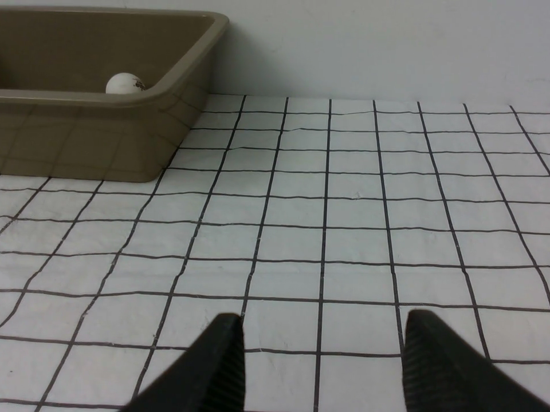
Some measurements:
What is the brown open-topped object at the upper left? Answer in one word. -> Bin
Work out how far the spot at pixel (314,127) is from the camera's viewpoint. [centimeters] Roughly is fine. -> about 53 cm
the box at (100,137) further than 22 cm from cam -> yes
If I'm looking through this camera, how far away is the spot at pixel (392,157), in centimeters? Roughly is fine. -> about 47 cm
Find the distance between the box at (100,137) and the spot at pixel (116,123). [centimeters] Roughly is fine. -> about 2 cm
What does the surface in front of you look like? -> It is a white surface with a grid of thin black lines.
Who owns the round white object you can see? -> I can't tell from the photo.
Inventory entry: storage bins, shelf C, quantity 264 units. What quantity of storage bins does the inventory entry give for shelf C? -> The entry gives a quantity of 264 units.
